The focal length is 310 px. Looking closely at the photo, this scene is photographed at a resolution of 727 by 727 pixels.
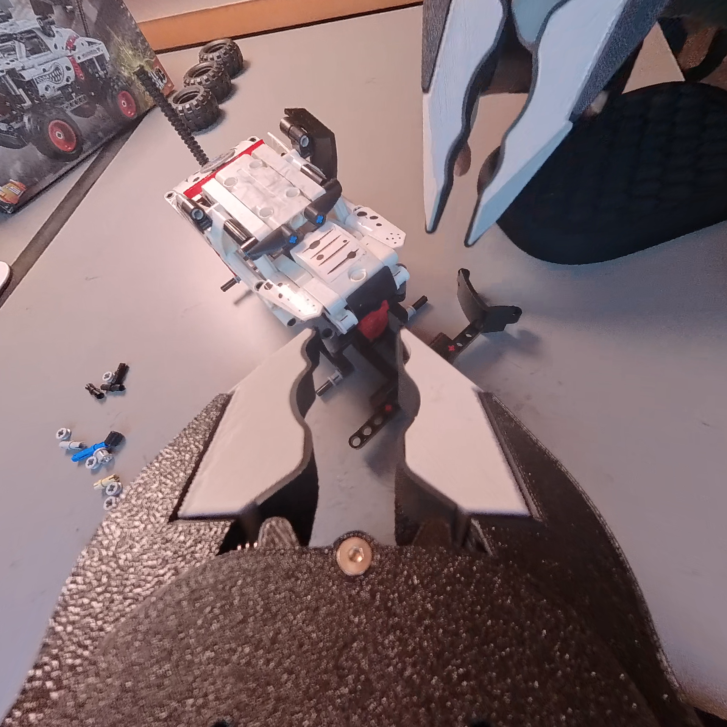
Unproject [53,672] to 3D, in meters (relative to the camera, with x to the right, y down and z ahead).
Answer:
(-0.043, 0.043, 0.042)

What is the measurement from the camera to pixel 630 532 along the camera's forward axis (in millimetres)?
136

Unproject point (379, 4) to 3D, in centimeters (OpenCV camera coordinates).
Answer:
(2.2, -47.6, 40.5)

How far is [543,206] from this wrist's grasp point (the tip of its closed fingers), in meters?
0.153

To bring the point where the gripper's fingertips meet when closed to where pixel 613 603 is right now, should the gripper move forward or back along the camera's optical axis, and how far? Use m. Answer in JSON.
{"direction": "back", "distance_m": 0.102}

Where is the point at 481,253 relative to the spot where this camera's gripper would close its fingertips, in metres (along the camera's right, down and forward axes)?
(0.083, -0.063, 0.062)

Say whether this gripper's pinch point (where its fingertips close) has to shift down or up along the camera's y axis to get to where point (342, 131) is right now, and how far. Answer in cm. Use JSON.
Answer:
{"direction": "up", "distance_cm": 22.0}

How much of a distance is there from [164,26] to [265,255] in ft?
2.007

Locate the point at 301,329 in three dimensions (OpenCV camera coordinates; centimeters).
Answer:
(-4.3, -2.4, 21.5)

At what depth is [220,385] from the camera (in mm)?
207

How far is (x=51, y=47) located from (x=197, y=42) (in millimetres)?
238

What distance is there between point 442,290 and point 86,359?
0.907 ft

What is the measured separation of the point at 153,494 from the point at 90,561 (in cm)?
1.4

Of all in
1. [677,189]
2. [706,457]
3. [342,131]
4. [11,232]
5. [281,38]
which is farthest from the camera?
[281,38]

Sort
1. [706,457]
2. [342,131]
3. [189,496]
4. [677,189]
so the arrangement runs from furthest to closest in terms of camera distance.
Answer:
[342,131] > [677,189] > [706,457] > [189,496]

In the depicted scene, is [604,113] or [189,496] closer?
[189,496]

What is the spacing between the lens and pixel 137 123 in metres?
0.399

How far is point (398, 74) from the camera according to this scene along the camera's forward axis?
0.336 m

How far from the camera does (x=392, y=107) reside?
31.2 cm

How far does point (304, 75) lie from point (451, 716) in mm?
528

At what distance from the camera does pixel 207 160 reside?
18.3 cm

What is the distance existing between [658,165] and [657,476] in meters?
0.193

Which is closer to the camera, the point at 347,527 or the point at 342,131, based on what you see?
the point at 347,527

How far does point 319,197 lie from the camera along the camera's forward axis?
0.144 meters

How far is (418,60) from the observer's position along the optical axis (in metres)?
0.342

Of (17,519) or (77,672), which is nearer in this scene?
(77,672)

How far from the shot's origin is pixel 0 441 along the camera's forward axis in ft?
0.716
